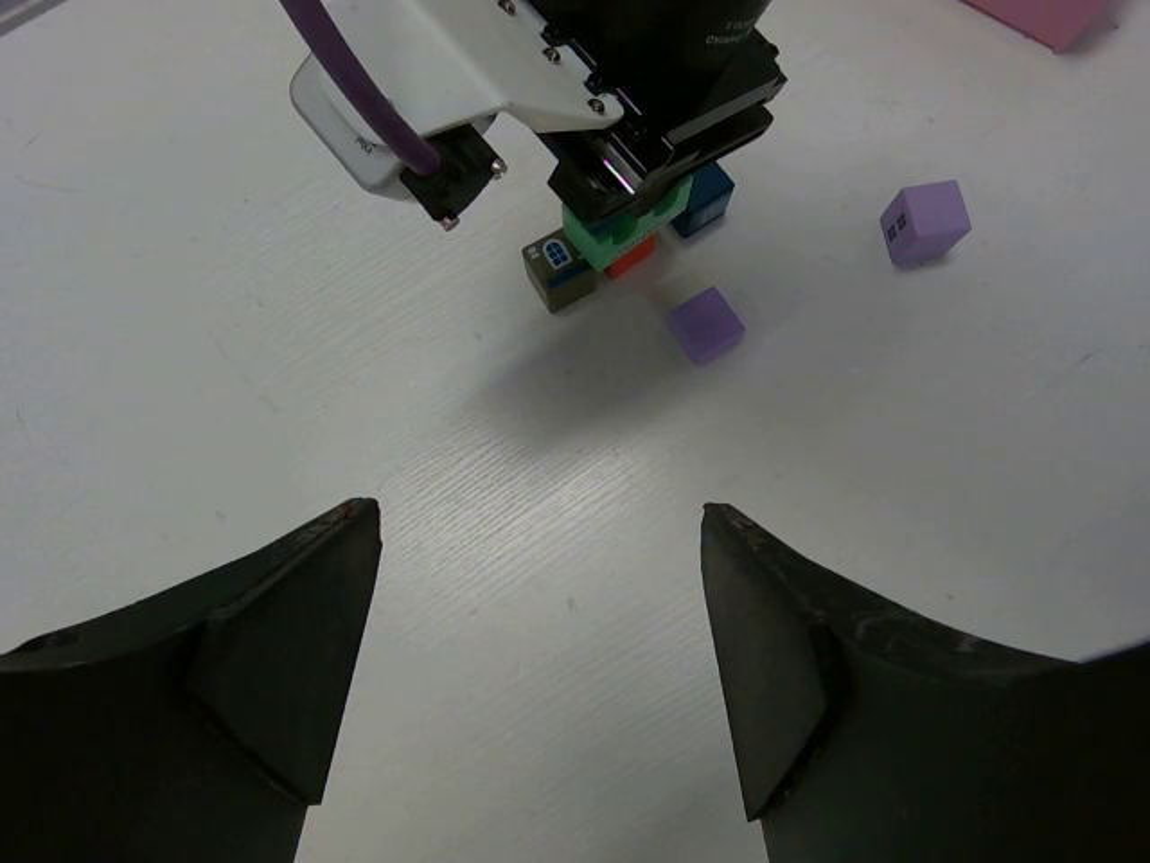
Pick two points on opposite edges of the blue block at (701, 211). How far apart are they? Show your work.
Actual span ≈ 3.9 cm
Edge pixels: (689, 237), (721, 168)
Span in the image = sqrt((721 - 689)^2 + (237 - 168)^2) = 76 px
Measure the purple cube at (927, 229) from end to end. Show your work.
Actual span ≈ 4.0 cm
Edge pixels: (915, 187), (936, 258)
Span in the image = sqrt((936 - 915)^2 + (258 - 187)^2) = 74 px
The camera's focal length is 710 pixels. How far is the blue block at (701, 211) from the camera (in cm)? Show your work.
Depth = focal length * actual span / span in the image = 710 * 3.9 / 76 = 36.4 cm
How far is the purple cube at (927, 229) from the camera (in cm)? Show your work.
Depth = focal length * actual span / span in the image = 710 * 4.0 / 74 = 38.4 cm
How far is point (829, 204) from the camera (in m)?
0.396
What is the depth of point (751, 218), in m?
0.396
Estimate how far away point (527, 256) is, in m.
0.366
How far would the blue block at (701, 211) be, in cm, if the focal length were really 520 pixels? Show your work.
Depth = focal length * actual span / span in the image = 520 * 3.9 / 76 = 26.7 cm
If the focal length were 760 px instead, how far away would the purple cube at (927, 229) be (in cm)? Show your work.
Depth = focal length * actual span / span in the image = 760 * 4.0 / 74 = 41.1 cm
